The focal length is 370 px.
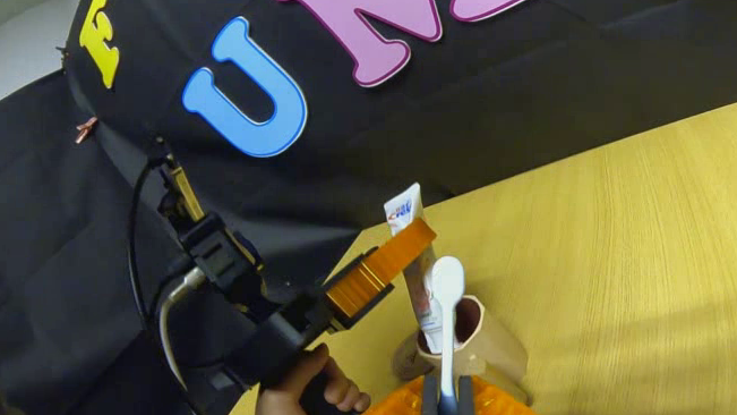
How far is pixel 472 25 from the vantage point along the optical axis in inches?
17.15

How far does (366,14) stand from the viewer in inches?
18.83

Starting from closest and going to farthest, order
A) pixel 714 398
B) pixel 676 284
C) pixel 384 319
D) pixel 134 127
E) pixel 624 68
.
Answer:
1. pixel 714 398
2. pixel 676 284
3. pixel 624 68
4. pixel 384 319
5. pixel 134 127

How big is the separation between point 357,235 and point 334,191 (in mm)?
156

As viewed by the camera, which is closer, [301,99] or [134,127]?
[301,99]

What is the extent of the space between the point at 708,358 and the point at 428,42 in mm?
548

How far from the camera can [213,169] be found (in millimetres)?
876

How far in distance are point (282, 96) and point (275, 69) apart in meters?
0.062

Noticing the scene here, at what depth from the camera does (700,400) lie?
148mm

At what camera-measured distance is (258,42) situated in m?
0.578

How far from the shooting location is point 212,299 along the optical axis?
3.513ft

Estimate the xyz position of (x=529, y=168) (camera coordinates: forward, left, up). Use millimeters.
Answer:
(581, -273, 79)

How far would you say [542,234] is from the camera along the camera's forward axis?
0.463m

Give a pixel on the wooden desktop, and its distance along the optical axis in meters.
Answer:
[736, 280], 0.195 meters

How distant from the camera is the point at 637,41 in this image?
0.345 meters

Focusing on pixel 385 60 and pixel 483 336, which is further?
pixel 385 60

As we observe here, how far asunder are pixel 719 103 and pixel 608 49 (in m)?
0.214

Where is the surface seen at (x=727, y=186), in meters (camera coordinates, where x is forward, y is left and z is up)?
(0.271, -0.411, 0.035)
